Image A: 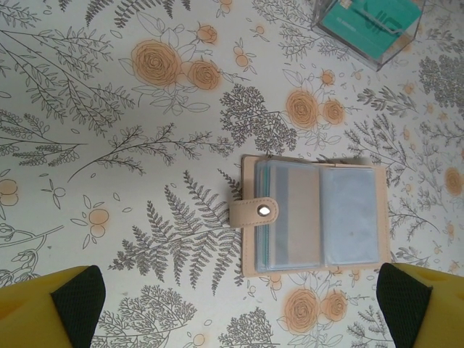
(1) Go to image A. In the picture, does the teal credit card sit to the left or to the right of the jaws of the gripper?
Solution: right
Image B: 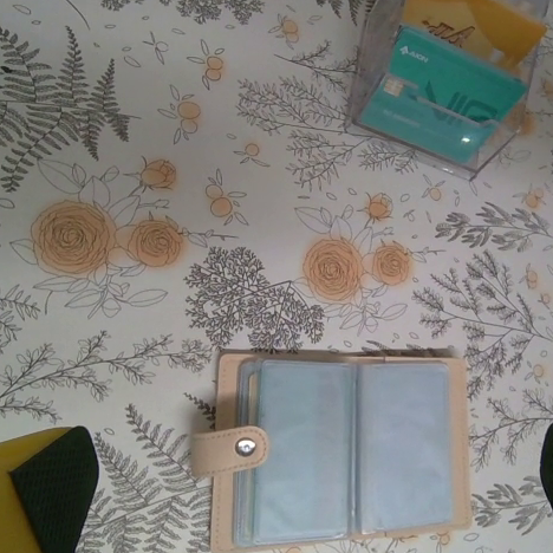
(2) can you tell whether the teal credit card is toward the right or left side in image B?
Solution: right
